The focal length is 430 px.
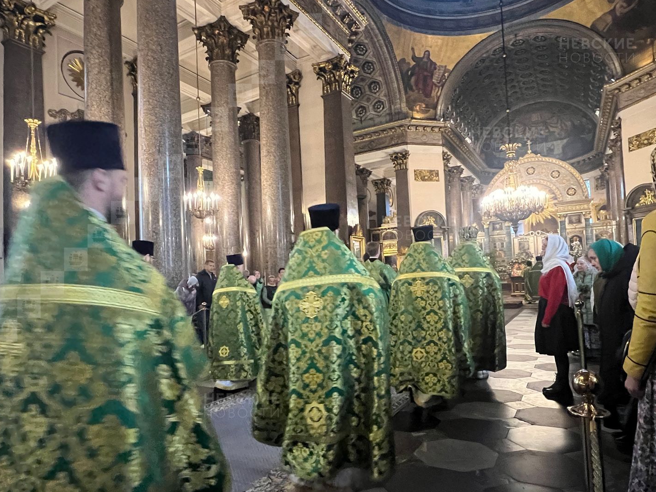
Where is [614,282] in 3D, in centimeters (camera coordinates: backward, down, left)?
(-342, 30, -230)

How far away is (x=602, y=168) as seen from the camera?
1117 inches

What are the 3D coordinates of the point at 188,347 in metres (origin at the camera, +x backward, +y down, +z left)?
(-1.42, 0.34, 0.47)

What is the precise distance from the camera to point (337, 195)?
12.2 m

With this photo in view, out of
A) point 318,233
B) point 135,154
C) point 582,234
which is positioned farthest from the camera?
point 582,234

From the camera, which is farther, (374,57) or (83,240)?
(374,57)

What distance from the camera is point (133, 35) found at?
12.3m

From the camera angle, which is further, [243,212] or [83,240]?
[243,212]

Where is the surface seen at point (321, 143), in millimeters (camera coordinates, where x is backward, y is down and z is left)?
(-12742, -3020, 189)

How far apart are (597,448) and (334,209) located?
199 centimetres

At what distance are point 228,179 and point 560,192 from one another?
21.7 m

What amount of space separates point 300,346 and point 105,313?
1.62 m

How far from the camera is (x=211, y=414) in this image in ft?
15.2

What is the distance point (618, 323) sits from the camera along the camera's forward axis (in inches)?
133

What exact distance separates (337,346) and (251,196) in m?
12.9

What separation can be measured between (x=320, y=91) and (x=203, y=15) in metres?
3.65

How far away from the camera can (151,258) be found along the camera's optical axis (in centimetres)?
602

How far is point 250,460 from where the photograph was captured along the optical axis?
11.4ft

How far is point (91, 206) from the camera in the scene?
143 centimetres

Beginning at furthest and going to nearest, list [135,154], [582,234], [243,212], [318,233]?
[582,234] → [243,212] → [135,154] → [318,233]

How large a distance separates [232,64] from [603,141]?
71.7 ft

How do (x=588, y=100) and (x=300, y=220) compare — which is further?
(x=588, y=100)

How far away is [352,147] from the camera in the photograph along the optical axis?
12563mm
